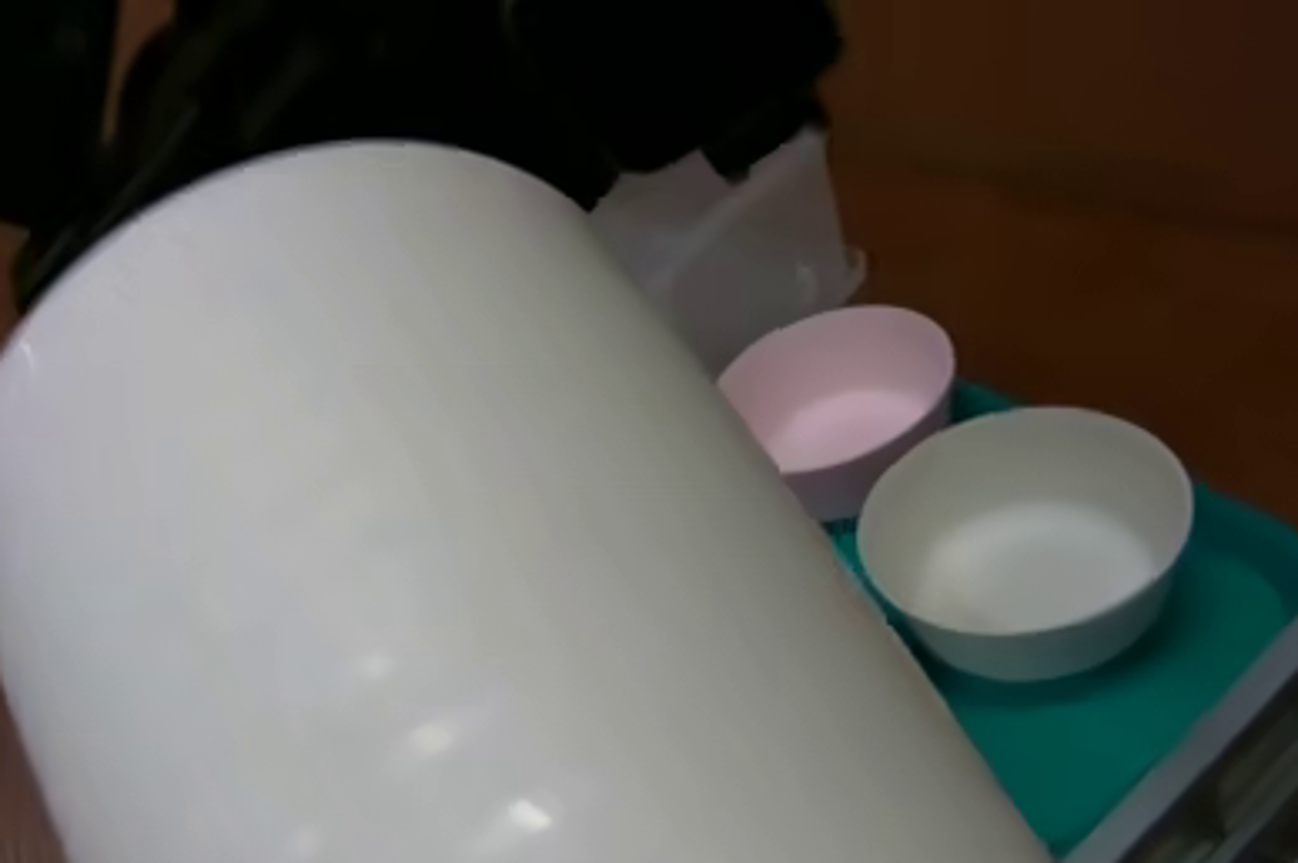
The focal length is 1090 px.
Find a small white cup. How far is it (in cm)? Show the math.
Position in the image: (1022, 533)
Opposite edges: (934, 436), (1135, 637)
Apparent size = √((1135 - 934)² + (637 - 436)²) = 284 px
Physical size ≈ 11.4 cm
Depth = focal length · physical size / apparent size = 1090 · 11.4 / 284 = 43.8 cm
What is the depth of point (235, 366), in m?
0.087
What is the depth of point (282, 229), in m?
0.092
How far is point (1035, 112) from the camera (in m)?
0.603
